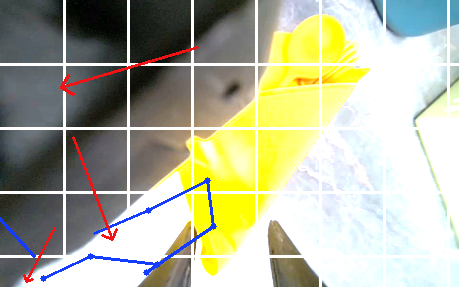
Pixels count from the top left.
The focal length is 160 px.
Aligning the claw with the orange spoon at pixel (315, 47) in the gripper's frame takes 6.6cm right and 9.0cm up.
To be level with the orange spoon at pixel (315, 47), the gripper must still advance 7.7cm.
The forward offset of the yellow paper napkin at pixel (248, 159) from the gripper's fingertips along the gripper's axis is 3.8cm.
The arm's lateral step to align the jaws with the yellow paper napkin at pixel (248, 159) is 1.3cm right.
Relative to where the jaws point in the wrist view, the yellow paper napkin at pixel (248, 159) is 2.1cm up.
